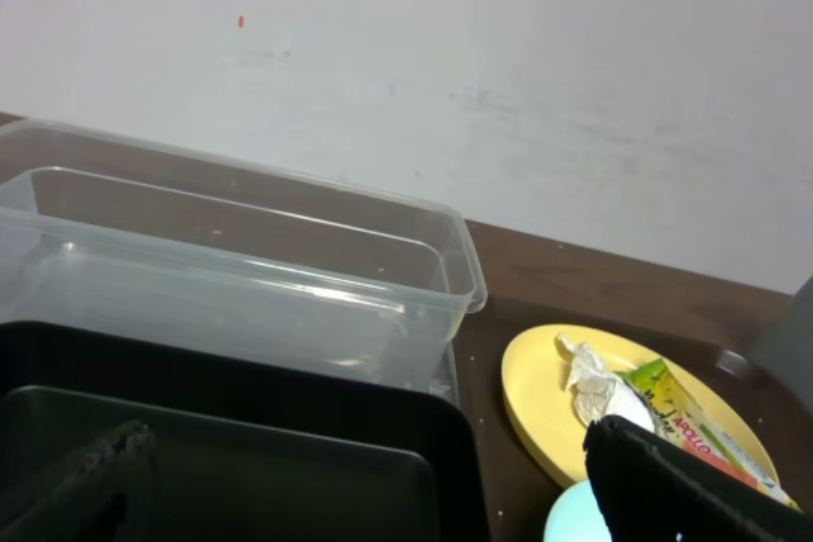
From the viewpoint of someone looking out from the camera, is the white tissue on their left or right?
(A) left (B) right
B
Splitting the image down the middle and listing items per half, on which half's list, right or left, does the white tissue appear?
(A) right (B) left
A
